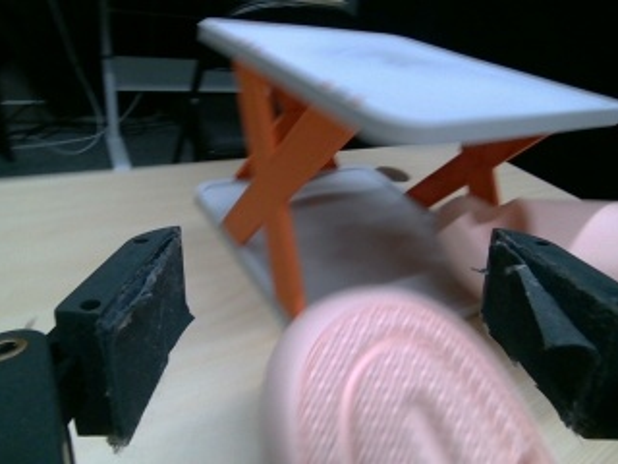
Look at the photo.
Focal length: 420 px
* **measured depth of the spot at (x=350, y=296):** 19.0 centimeters
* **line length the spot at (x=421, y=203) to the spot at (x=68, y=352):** 45.9 centimeters
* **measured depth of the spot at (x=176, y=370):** 26.4 centimeters
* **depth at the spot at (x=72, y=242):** 34.8 centimeters
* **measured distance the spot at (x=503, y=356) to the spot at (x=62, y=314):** 33.1 centimeters
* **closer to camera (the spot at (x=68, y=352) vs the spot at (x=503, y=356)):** The spot at (x=68, y=352)
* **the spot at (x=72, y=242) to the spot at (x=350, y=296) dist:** 27.1 centimeters
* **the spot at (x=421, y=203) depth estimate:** 48.9 centimeters
